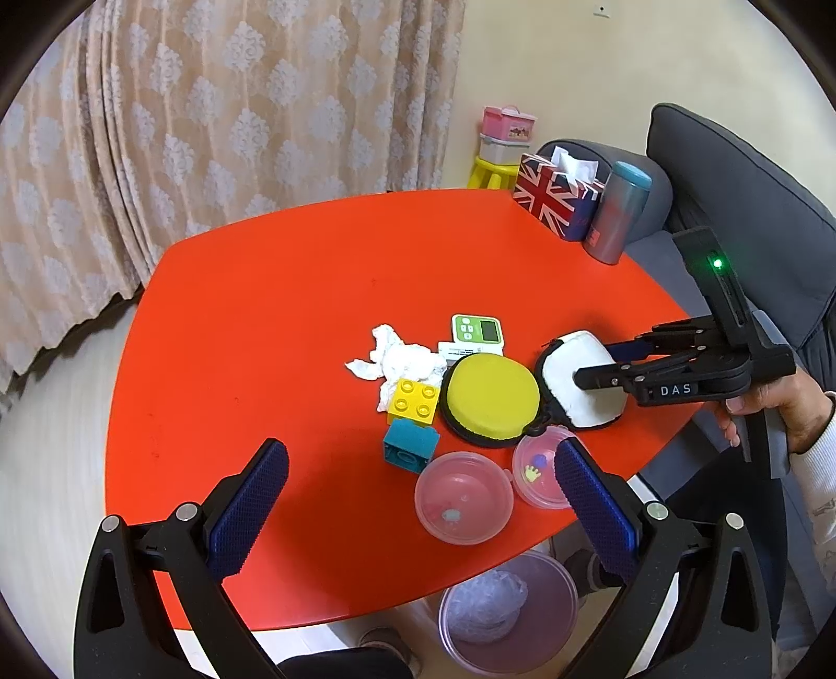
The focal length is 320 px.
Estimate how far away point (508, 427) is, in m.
0.211
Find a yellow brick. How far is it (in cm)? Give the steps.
Location: (413, 401)
Edge pixels: (391, 399), (434, 410)
Size in pixels = sqrt((434 - 391)^2 + (410 - 399)^2) = 44 px
Actual size ≈ 3.1 cm
Distance = focal length * actual size / size in pixels = 320 * 3.1 / 44 = 22.5 cm
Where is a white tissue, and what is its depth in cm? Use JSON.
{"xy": [393, 359], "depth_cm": 25.1}
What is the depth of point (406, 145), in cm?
113.2
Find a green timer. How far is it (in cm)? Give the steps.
Location: (483, 331)
Edge pixels: (452, 330), (503, 335)
Size in pixels = sqrt((503 - 452)^2 + (335 - 330)^2) = 51 px
Actual size ≈ 4.8 cm
Distance = focal length * actual size / size in pixels = 320 * 4.8 / 51 = 30.1 cm
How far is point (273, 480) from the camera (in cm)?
9.3
